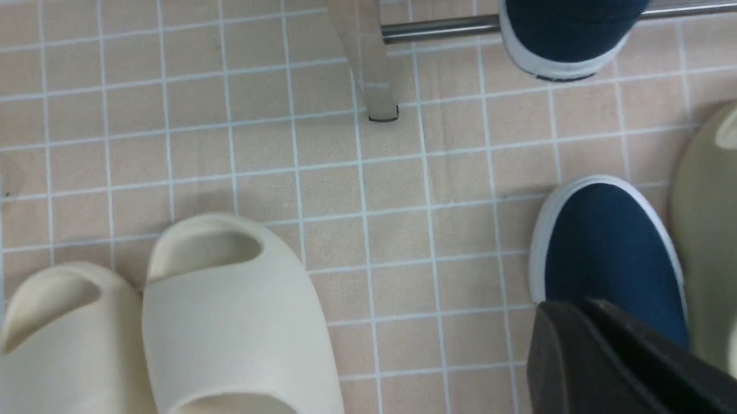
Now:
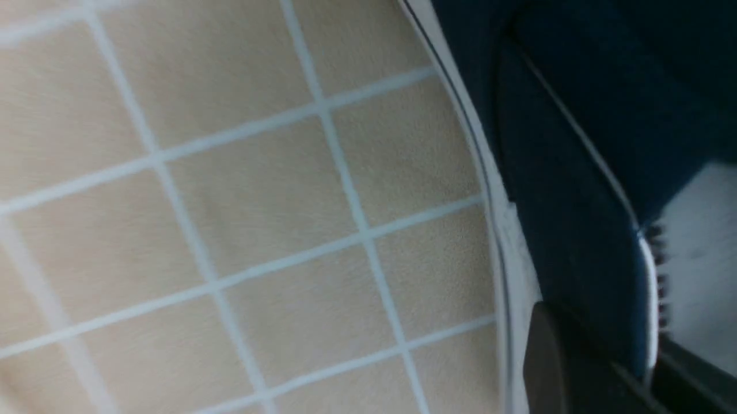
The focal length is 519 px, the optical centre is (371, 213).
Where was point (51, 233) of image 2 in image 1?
[393, 392]
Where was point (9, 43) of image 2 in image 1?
[404, 318]
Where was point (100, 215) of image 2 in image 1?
[414, 390]
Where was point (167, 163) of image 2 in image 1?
[447, 375]
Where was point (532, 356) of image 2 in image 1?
on the gripper
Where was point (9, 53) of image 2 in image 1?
[403, 322]
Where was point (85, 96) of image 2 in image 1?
[424, 343]
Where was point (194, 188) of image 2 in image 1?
[455, 387]
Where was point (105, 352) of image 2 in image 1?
out of view
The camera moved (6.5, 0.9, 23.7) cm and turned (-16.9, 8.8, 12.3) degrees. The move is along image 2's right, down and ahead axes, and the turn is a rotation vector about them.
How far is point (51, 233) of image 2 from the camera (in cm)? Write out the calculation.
Same point in image 1: (393, 392)
Lens distortion: small
Corrected for the turn = (393, 392) rotated by (16.9, -8.8, -12.3) degrees = (334, 233)
Parallax in x = 334 - 51 = 283 px
Pixels from centre = 334 - 371 = -37 px
Depth = (focal length * move right - pixels from centre * move ahead) / parallax = (519 * 6.5 - (-37) * 23.7) / 283 = (3373.5 - (-876.9)) / 283 = 4250.4 / 283 = 15.0 cm
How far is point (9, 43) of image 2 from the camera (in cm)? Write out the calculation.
Same point in image 1: (404, 318)
Lens distortion: small
Corrected for the turn = (404, 318) rotated by (16.9, -8.8, -12.3) degrees = (329, 164)
Parallax in x = 329 - 9 = 320 px
Pixels from centre = 329 - 371 = -42 px
Depth = (focal length * move right - pixels from centre * move ahead) / parallax = (519 * 6.5 - (-42) * 23.7) / 320 = (3373.5 - (-995.4)) / 320 = 4368.9 / 320 = 13.7 cm
